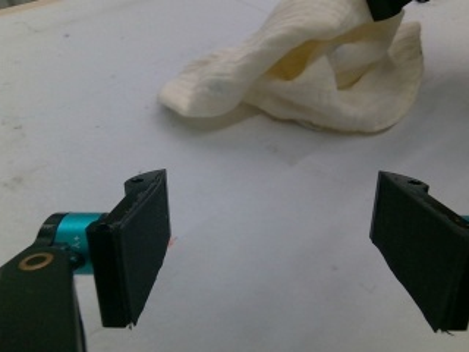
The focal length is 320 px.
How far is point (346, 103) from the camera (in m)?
0.23
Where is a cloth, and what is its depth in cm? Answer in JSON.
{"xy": [311, 81], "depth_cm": 22.0}
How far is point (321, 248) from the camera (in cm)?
16.7
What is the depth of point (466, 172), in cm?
20.7
